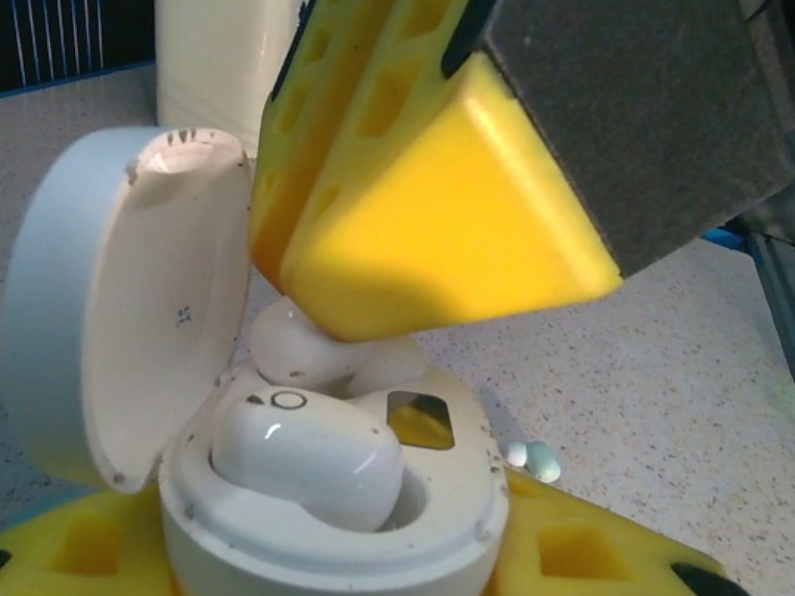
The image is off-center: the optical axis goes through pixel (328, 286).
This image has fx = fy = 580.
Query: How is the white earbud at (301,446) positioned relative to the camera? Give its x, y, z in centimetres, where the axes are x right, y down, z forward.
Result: (-0.3, 1.6, 5.7)
